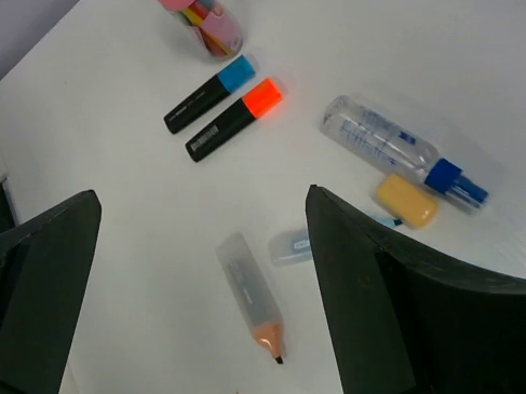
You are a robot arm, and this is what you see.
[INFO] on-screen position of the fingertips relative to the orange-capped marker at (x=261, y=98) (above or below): Below.
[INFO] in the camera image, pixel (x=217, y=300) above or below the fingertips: Below.
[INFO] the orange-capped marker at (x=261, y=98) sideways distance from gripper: 4.8 cm to the right.
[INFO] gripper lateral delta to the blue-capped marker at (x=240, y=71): 2.9 cm to the right.
